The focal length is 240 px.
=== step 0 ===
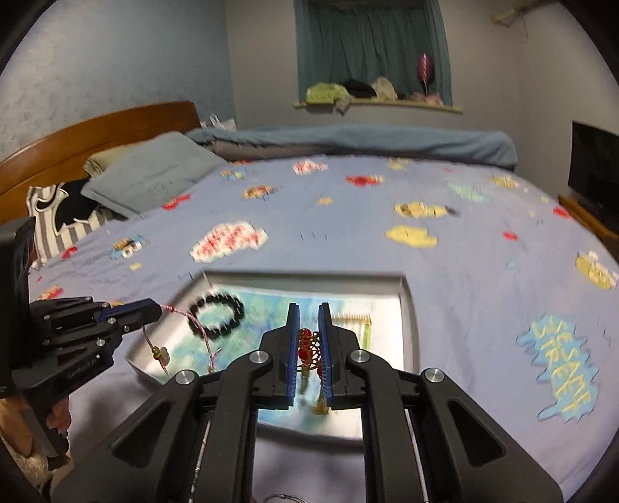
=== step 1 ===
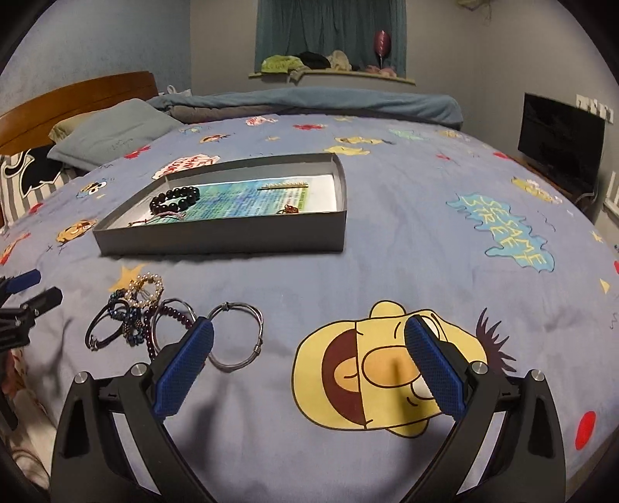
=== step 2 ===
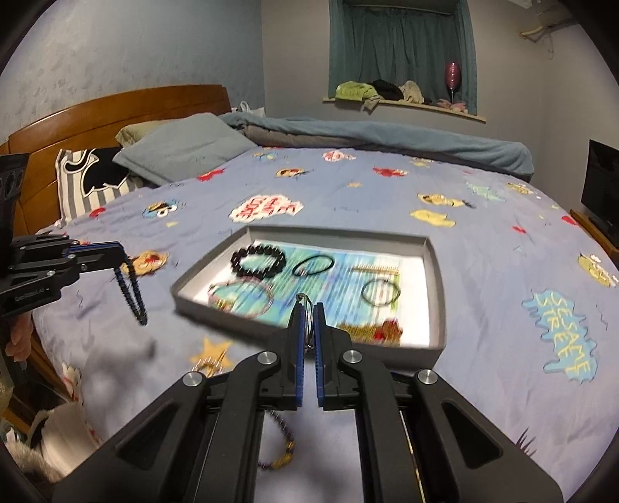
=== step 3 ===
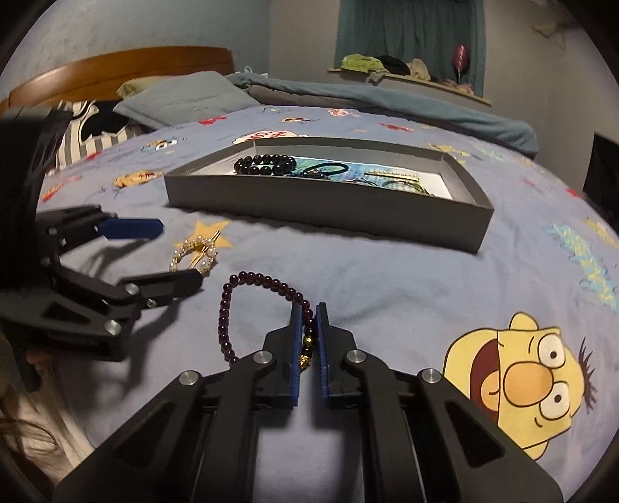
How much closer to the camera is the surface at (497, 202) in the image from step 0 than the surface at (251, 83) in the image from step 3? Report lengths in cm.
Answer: 64.0 cm
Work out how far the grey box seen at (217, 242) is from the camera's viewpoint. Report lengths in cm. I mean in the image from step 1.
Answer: 19.3 cm
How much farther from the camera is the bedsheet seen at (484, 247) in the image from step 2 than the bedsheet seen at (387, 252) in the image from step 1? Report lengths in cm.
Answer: 13.8 cm
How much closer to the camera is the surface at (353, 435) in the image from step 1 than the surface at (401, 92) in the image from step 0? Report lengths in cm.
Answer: 194.1 cm
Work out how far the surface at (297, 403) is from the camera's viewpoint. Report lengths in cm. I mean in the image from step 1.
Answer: 11.1 cm
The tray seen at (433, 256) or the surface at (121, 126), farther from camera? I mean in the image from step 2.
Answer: The surface at (121, 126)
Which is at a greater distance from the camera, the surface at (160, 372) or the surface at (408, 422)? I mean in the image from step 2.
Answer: The surface at (160, 372)
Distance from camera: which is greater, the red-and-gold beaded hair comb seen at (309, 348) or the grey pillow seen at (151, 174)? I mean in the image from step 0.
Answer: The grey pillow
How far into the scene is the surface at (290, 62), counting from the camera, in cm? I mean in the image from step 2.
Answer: 186.7 cm
